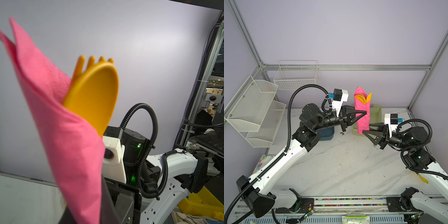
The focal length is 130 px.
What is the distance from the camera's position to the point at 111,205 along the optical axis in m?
0.07

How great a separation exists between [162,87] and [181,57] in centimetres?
14.7

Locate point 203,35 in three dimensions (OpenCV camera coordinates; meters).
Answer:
(0.400, -0.321, 0.640)

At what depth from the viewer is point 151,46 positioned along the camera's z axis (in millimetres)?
623

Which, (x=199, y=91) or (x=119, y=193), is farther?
(x=199, y=91)

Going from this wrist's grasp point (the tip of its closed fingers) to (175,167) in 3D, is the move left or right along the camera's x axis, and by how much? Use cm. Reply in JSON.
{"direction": "right", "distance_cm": 18.1}

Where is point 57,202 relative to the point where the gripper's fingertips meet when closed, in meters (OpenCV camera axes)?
(-0.255, 0.369, 0.498)

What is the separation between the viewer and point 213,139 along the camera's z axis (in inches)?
28.53

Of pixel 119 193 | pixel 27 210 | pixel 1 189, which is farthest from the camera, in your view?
pixel 1 189

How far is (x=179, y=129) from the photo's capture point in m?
0.74

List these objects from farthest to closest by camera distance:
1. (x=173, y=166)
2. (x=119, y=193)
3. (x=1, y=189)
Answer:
(x=1, y=189), (x=173, y=166), (x=119, y=193)

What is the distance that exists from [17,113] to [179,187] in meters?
0.77

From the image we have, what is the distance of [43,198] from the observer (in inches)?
22.98

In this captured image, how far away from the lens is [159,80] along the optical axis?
2.180ft

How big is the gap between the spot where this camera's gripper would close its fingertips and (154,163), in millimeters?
300

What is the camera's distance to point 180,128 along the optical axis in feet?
2.40

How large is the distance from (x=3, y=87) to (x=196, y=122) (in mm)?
1012

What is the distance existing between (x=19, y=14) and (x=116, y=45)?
474 millimetres

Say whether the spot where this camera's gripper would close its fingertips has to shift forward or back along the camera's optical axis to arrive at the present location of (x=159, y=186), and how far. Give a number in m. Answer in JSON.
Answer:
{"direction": "forward", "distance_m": 0.225}

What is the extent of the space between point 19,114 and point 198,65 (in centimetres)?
93.3

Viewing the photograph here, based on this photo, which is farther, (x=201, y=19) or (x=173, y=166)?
(x=201, y=19)

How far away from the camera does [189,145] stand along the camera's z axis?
706 millimetres

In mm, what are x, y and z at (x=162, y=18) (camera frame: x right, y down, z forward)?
(218, -387, 601)

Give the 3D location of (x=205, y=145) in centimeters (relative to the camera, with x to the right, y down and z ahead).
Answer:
(42.2, 14.5, 66.7)

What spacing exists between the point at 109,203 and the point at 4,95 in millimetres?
777

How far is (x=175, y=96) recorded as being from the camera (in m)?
0.69
